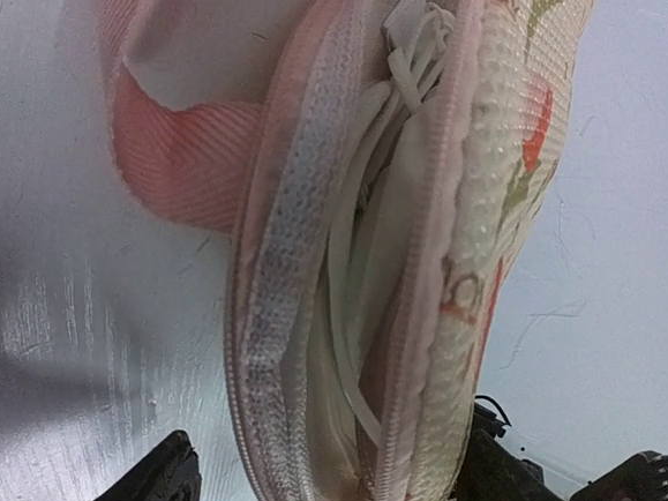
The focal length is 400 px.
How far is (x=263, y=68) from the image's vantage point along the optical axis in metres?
0.083

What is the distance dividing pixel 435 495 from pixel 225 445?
0.306ft

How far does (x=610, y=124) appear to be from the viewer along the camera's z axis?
0.532 m

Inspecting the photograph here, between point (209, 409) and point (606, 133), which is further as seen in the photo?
point (606, 133)

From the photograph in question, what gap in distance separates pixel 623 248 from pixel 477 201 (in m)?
0.673

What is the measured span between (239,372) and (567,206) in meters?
0.670

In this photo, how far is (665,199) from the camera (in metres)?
0.500

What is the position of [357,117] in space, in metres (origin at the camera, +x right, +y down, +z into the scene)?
(0.004, -0.023, 0.064)

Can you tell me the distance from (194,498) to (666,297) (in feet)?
2.445

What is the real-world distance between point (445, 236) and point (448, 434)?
0.042 m

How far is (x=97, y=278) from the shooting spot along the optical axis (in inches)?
2.66

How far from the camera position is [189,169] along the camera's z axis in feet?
0.223

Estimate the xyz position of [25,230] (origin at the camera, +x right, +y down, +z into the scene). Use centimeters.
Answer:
(-5.0, -0.3, 5.1)

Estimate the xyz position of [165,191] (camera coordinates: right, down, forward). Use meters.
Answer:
(-0.031, -0.011, 0.069)

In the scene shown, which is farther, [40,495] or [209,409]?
[209,409]

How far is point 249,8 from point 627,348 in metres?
0.756

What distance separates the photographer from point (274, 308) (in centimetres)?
6.3

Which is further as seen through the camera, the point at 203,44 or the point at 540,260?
the point at 540,260

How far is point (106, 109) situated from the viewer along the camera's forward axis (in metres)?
0.056

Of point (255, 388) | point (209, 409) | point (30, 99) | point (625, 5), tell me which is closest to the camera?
point (30, 99)

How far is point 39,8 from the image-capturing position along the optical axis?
38 mm

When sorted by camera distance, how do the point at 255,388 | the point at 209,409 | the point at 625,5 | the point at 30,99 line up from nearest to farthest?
the point at 30,99, the point at 255,388, the point at 209,409, the point at 625,5

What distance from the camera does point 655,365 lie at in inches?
20.66
